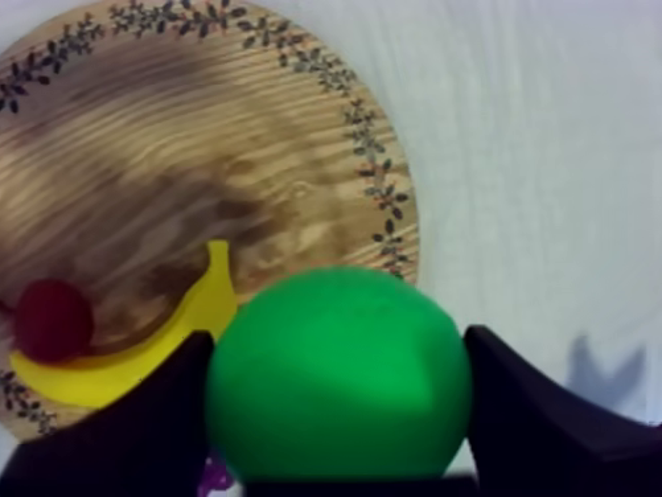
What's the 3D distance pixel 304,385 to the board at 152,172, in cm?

I get 23 centimetres.

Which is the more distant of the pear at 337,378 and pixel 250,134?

Pixel 250,134.

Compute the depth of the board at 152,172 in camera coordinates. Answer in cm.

Roughly 30 centimetres from the viewpoint.

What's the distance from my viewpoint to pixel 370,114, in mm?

About 330 millimetres.

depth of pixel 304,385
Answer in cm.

Roughly 11 centimetres.

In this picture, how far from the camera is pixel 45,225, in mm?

Roughly 281 millimetres from the viewpoint.

